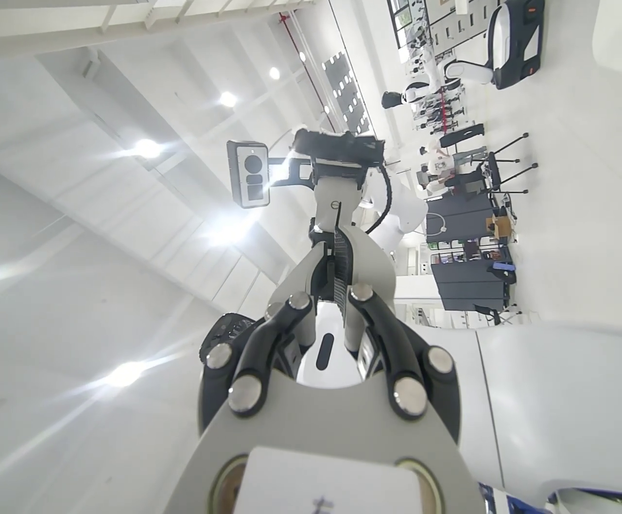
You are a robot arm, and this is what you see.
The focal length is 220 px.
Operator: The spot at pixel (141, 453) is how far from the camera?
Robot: 325.7 cm.
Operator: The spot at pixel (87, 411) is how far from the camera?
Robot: 292.6 cm.
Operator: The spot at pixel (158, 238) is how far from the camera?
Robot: 382.4 cm.
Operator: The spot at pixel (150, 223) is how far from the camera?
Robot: 377.2 cm.
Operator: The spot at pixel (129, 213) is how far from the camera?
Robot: 358.0 cm.
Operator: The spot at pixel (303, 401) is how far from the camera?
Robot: 5.7 cm.
